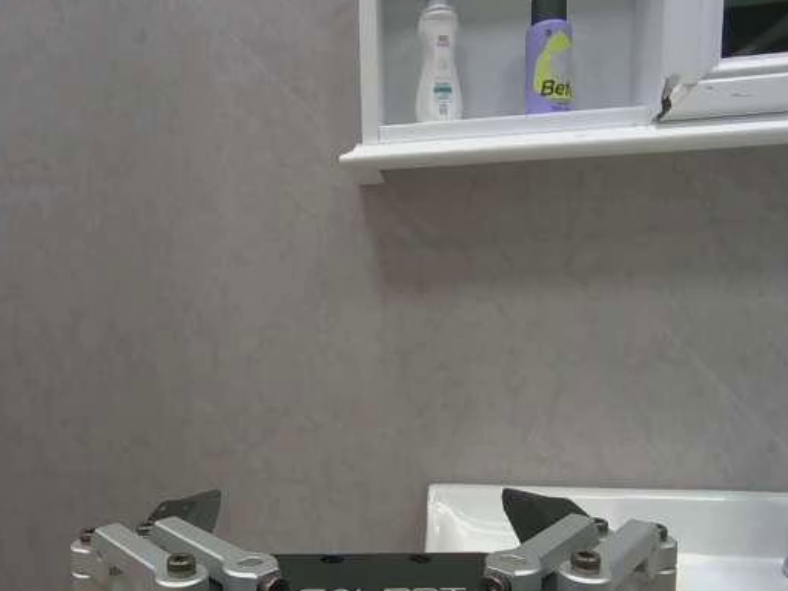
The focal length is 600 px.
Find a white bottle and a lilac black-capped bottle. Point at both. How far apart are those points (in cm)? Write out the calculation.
White bottle: at (440, 89), depth ≈ 61.5 cm
Lilac black-capped bottle: at (549, 36), depth ≈ 58.3 cm
Difference across the image ≈ 10.8 cm
Depth difference = 61.5 - 58.3 = 3.2 cm
Straight-line distance = √(difference across the image² + depth difference²) = √(10.8² + 3.2²) = 11.3 cm
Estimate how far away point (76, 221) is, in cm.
78.5
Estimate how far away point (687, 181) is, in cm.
64.2
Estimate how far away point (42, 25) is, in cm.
75.6
